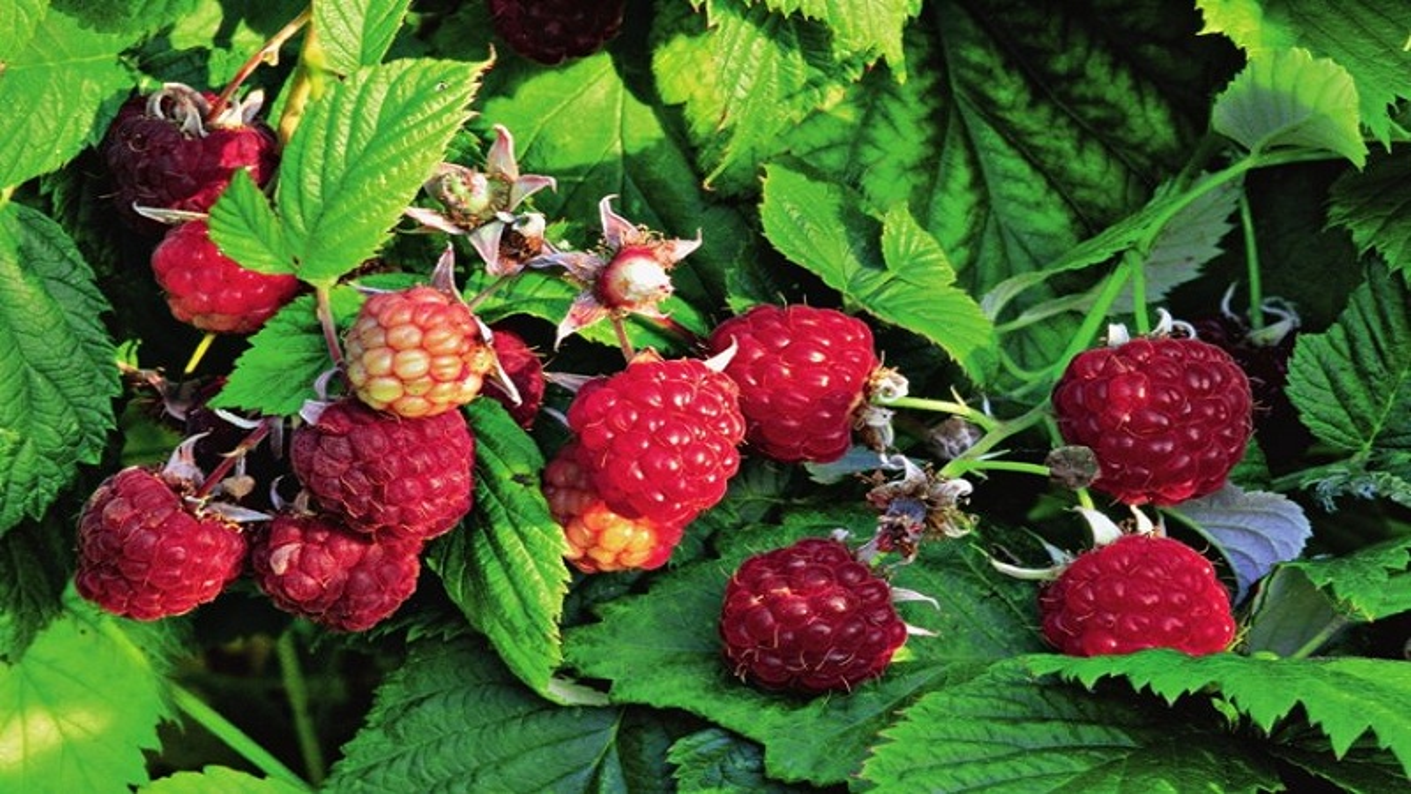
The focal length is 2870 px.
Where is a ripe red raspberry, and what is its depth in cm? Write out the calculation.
Position in the image: (1156, 417)
Opposite edges: (1053, 396), (1247, 434)
Apparent size = sqrt((1247 - 1053)**2 + (434 - 396)**2) = 198 px
Physical size ~ 2.1 cm
Distance from the camera = focal length * physical size / apparent size = 2870 * 2.1 / 198 = 30.4 cm
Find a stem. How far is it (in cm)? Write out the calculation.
Position in the image: (300, 708)
Opposite edges: (283, 634), (318, 784)
Apparent size = sqrt((318 - 283)**2 + (784 - 634)**2) = 154 px
Physical size ~ 1.9 cm
Distance from the camera = focal length * physical size / apparent size = 2870 * 1.9 / 154 = 35.4 cm
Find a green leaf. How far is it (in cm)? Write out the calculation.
Position in the image: (508, 551)
Opposite edges: (487, 399), (530, 685)
Apparent size = sqrt((530 - 487)**2 + (685 - 399)**2) = 289 px
Physical size ~ 2.9 cm
Distance from the camera = focal length * physical size / apparent size = 2870 * 2.9 / 289 = 28.8 cm
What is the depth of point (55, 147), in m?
0.305
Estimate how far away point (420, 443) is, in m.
0.280
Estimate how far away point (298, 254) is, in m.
0.284
